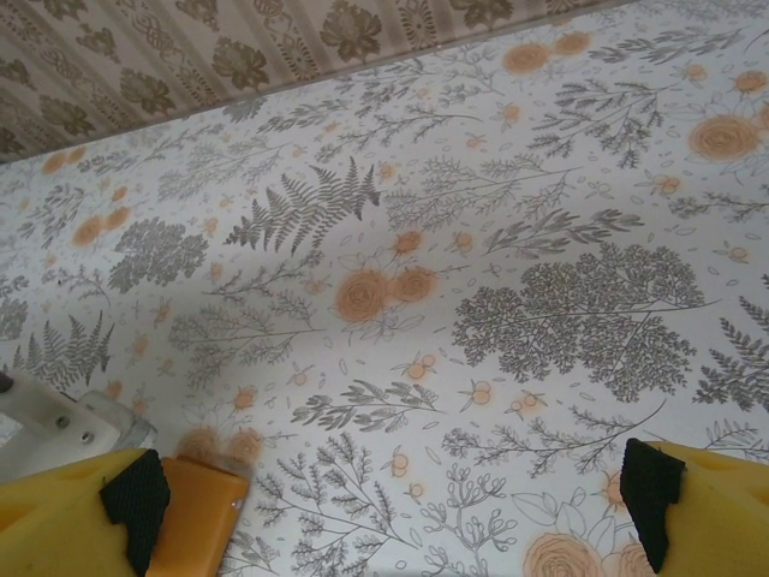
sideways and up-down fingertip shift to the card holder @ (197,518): 13 centimetres left, 20 centimetres down
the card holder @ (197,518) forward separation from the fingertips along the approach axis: 15 centimetres
